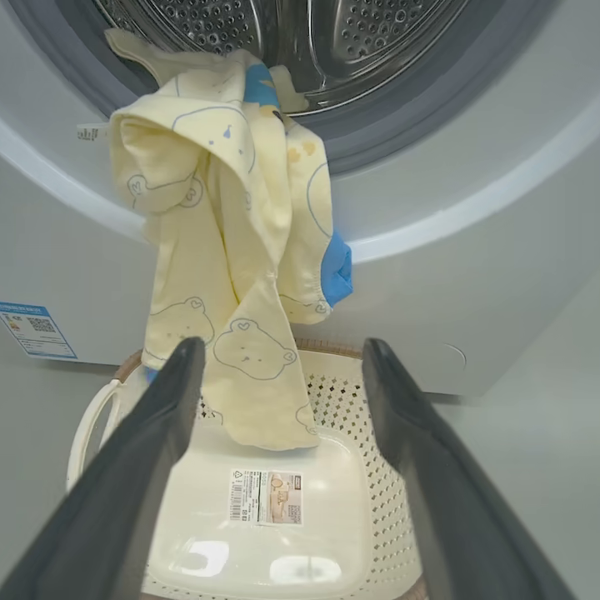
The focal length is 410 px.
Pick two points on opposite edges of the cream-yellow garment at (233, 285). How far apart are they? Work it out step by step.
Real size ≈ 35.9 cm
Edge pixels: (199, 65), (258, 446)
Size in the image = √((258 − 199)² + (446 − 65)²) = 386 px
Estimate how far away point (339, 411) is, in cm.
45.8
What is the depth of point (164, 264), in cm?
32.7
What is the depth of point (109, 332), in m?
0.46
